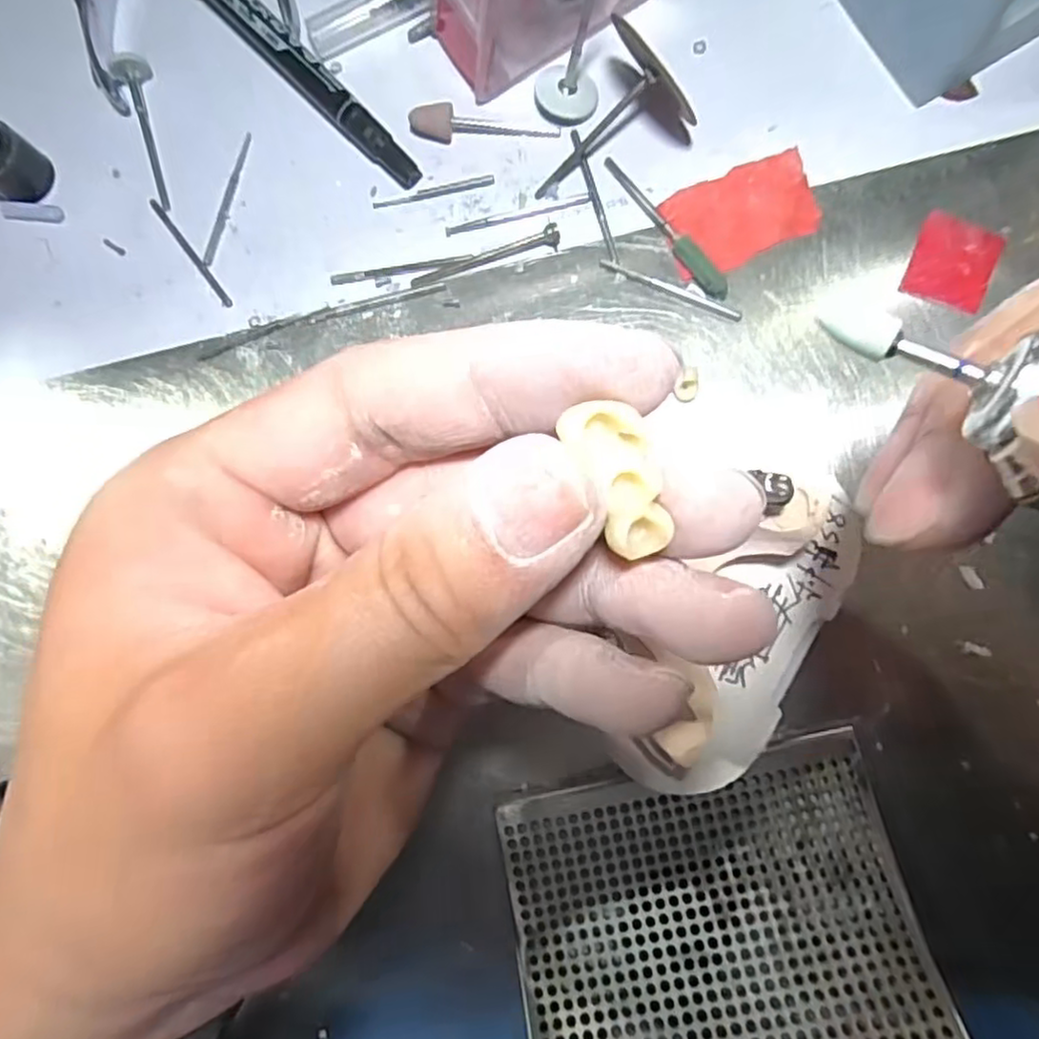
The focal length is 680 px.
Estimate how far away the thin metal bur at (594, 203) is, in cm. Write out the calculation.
Edges: (573, 129), (616, 263)
Real span ≈ 4.2 cm
Span in the image = √((616 − 573)² + (263 − 129)²) = 141 px
Depth = focal length × real span / span in the image = 680 × 4.2 / 141 = 20.3 cm
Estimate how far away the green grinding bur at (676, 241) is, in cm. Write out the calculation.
Edges: (605, 159), (725, 298)
Real span ≈ 5.3 cm
Span in the image = √((725 − 605)² + (298 − 159)²) = 184 px
Depth = focal length × real span / span in the image = 680 × 5.3 / 184 = 19.6 cm
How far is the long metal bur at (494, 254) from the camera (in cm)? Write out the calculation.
Edges: (414, 288), (559, 231)
Real span ≈ 4.7 cm
Span in the image = √((559 − 414)² + (288 − 231)²) = 156 px
Depth = focal length × real span / span in the image = 680 × 4.7 / 156 = 20.5 cm
